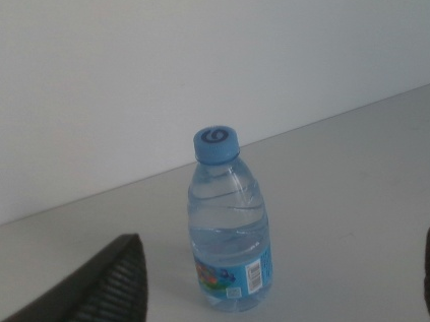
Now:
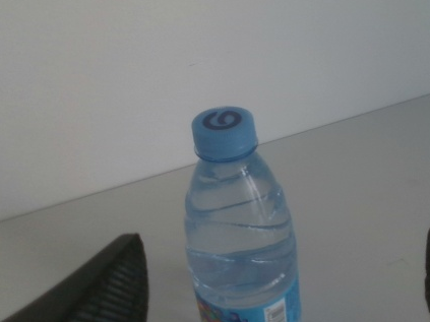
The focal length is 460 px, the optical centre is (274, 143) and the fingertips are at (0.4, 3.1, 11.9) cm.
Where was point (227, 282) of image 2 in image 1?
[218, 248]
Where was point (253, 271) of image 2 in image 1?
[237, 240]
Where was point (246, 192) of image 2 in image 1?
[232, 185]
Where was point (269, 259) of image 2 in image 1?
[249, 231]
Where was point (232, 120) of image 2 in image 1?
[221, 136]
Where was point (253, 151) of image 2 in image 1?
[237, 157]
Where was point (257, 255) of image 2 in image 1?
[240, 228]
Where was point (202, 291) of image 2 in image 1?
[200, 254]
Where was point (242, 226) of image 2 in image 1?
[230, 208]
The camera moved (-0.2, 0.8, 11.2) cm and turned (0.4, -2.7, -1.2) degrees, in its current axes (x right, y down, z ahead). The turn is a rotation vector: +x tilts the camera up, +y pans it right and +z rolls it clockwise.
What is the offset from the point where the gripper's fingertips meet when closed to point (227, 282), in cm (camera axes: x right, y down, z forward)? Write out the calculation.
Same point in image 1: (218, 248)
Lens distortion: small
With the camera's turn undone = (218, 248) rotated by (-0.4, 2.7, 1.2) degrees = (238, 250)
Parallax in y = 250 − 282 = -32 px
Pixels from centre = 250 − 143 = 107 px
Depth = (focal length × move down − pixels from centre × move ahead) ÷ parallax = (460 × 0.8 − 107 × 11.2) ÷ (-32) = (368 − 1198.4) ÷ (-32) = -830.4 ÷ (-32) = 25.9 cm
Right of the camera = (x − centre x) × depth ÷ focal length = (227 − 274) × 25.9 ÷ 460 = -2.6 cm
Down from the camera = (y − centre y) × depth ÷ focal length = (282 − 143) × 25.9 ÷ 460 = 7.8 cm
From the fingertips = (right, down, depth) − fingertips = (-2.6, 7.8, 25.9) − (0.4, 3.1, 11.9) = (-3.0, 4.7, 14.0) cm
Between the fingers? no
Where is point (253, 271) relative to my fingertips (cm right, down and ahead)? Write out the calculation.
Same point in image 1: (237, 240)
Lens distortion: small
With the camera's turn undone = (237, 240) rotated by (-0.4, 2.7, 1.2) degrees = (257, 243)
Parallax in y = 243 − 271 = -28 px
Pixels from centre = 243 − 143 = 100 px
Depth = (focal length × move down − pixels from centre × move ahead) ÷ parallax = (460 × 0.8 − 100 × 11.2) ÷ (-28) = (368 − 1120) ÷ (-28) = -752 ÷ (-28) = 26.9 cm
Right of the camera = (x − centre x) × depth ÷ focal length = (253 − 274) × 26.9 ÷ 460 = -1.2 cm
Down from the camera = (y − centre y) × depth ÷ focal length = (271 − 143) × 26.9 ÷ 460 = 7.5 cm
From the fingertips = (right, down, depth) − fingertips = (-1.2, 7.5, 26.9) − (0.4, 3.1, 11.9) = (-1.6, 4.4, 15.0) cm
Between the fingers? no
